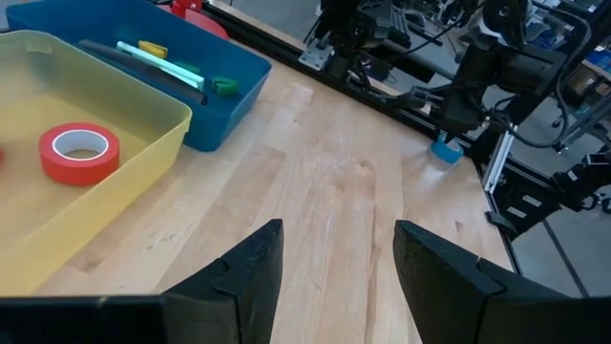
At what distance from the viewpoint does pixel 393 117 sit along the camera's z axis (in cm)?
66.8

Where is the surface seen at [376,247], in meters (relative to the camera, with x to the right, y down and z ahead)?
(0.083, 0.087, 0.375)

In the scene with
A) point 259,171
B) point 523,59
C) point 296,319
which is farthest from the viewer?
point 523,59

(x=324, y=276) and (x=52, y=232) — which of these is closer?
(x=52, y=232)

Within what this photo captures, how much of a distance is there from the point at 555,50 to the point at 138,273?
0.701m

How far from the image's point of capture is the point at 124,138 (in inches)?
13.42

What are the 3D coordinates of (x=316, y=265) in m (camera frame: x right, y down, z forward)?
(0.009, 0.094, 0.323)

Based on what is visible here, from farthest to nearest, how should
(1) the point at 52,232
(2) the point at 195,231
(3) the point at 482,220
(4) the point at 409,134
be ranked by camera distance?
(4) the point at 409,134
(3) the point at 482,220
(2) the point at 195,231
(1) the point at 52,232

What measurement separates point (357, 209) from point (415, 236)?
32.7cm

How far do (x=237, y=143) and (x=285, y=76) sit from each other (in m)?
0.258

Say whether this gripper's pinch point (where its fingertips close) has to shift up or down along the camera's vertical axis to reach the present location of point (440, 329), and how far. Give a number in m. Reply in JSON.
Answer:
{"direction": "down", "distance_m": 0.018}

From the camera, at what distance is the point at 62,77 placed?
13.17 inches

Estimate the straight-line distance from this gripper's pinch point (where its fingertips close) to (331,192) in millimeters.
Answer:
307

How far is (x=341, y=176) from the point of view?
45.0cm

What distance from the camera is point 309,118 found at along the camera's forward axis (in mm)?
534

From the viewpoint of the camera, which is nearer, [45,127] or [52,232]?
[52,232]

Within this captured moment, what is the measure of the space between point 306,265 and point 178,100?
21.5 centimetres

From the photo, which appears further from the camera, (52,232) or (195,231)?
(195,231)

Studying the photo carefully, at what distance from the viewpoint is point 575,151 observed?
11.716ft

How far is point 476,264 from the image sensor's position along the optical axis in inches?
2.76

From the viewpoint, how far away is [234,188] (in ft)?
1.161

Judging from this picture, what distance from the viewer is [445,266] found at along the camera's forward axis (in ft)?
0.232

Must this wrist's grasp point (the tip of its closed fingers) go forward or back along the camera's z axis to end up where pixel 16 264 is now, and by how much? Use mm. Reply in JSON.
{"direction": "forward", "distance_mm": 77}

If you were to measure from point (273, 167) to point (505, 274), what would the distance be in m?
0.352

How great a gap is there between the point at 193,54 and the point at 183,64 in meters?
0.028

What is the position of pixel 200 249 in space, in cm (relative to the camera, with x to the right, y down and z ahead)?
(-9.9, 6.9, 28.4)

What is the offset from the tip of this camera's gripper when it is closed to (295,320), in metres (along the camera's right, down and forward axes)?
(-0.021, 0.109, 0.162)
